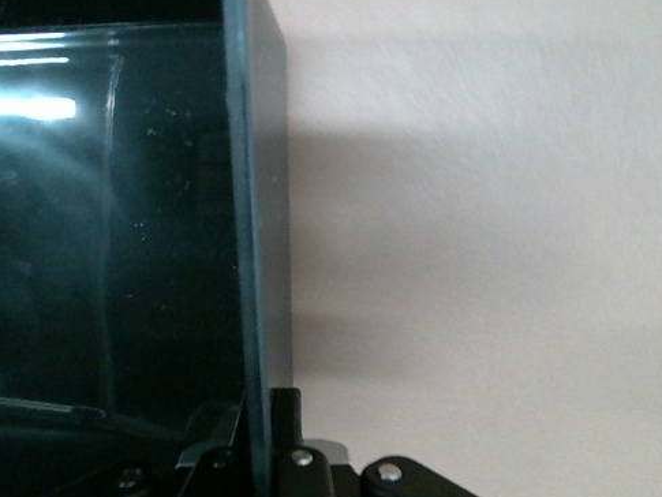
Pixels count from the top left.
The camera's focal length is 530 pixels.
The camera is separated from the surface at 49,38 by 0.193 meters.
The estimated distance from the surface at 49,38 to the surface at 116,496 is 0.170 meters.
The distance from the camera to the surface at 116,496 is 0.104 meters.
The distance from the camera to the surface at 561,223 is 0.234 meters.
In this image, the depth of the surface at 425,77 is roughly 0.221 meters.
